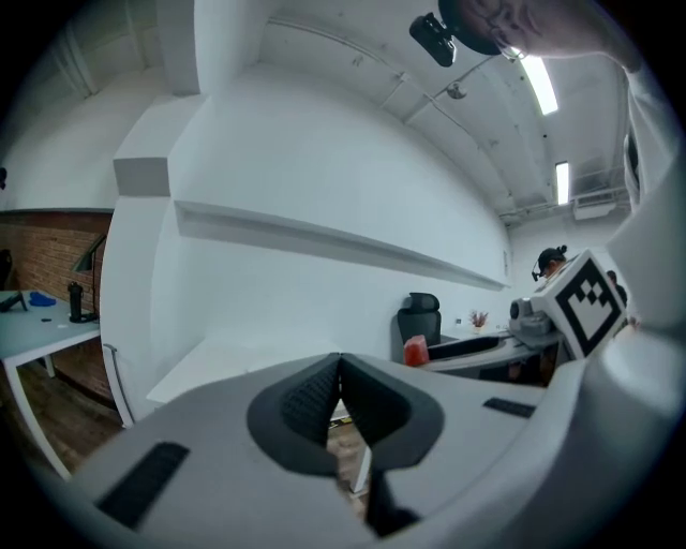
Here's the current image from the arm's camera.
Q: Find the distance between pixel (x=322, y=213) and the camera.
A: approx. 89.6 cm
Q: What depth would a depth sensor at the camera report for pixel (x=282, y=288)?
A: approx. 91.9 cm
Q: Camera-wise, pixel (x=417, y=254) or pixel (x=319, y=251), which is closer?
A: pixel (x=319, y=251)
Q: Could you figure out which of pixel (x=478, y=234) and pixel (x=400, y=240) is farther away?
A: pixel (x=478, y=234)
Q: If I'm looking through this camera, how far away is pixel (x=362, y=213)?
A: approx. 101.5 cm
